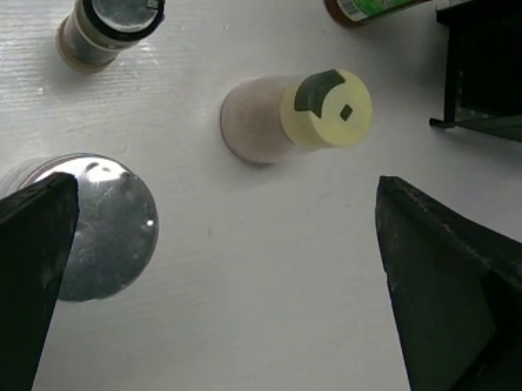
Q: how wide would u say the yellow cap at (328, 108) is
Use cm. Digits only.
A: 5.6
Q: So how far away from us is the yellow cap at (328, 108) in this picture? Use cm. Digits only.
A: 31.7
